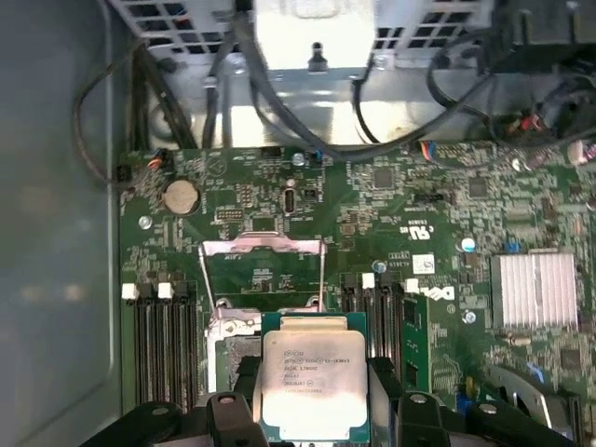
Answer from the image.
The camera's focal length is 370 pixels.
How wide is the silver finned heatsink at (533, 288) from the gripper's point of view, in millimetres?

49 mm

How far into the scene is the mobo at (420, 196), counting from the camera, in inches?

8.7 in

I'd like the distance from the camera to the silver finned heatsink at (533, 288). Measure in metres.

0.214 m

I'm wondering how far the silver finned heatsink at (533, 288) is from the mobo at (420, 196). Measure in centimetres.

8.4 cm

